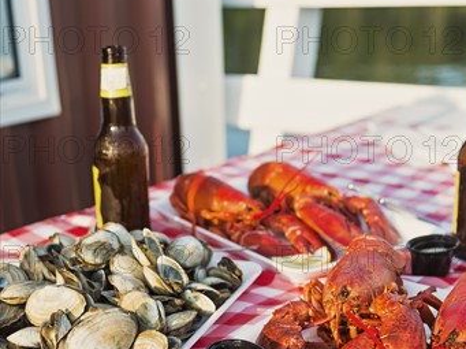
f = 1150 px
Would you mind estimating how wide the brown glass beer bottle at column 119, row 149 is?
=> about 0.06 m
Along the viewing direction, how far away is the brown glass beer bottle at column 119, row 149?
=> about 1.25 m
Checking: how far is the white rectangular platter at column 302, row 260 from my camera right now?
=> about 1.25 m
need distance the brown glass beer bottle at column 119, row 149 to the white rectangular platter at column 302, row 260
=> about 0.23 m
